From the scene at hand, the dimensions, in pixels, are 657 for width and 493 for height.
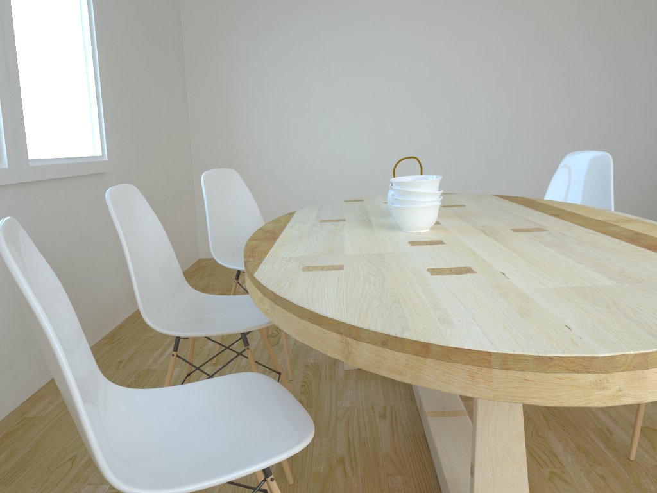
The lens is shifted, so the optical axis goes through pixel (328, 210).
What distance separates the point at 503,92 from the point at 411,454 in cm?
388

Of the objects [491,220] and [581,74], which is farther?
[581,74]

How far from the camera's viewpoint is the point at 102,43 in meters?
3.29

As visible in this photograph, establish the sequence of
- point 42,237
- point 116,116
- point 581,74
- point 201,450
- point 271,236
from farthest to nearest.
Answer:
point 581,74
point 116,116
point 42,237
point 271,236
point 201,450

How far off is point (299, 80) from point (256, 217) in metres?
2.45

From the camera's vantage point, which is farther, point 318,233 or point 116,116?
point 116,116

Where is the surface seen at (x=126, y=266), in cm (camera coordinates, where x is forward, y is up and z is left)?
(349, -34, 124)

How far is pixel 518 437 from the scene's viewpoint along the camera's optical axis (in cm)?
118

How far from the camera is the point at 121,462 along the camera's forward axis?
98 cm

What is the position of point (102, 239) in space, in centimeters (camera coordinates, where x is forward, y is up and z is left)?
(317, -16, 126)

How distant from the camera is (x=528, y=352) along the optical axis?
71cm

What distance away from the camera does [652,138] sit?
5009 mm

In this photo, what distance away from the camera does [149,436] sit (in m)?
1.10

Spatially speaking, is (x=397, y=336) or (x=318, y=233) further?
(x=318, y=233)

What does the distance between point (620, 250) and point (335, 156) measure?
3.91 m

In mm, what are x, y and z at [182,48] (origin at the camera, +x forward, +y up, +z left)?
(4985, 1423, 1281)

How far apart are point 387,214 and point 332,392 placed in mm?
774

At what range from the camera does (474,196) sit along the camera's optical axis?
8.35 feet

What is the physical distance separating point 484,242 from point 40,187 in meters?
2.03

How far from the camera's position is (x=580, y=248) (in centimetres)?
131

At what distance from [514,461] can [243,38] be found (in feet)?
14.6

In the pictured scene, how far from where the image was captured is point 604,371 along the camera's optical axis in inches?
27.2

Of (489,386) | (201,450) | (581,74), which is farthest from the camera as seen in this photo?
(581,74)
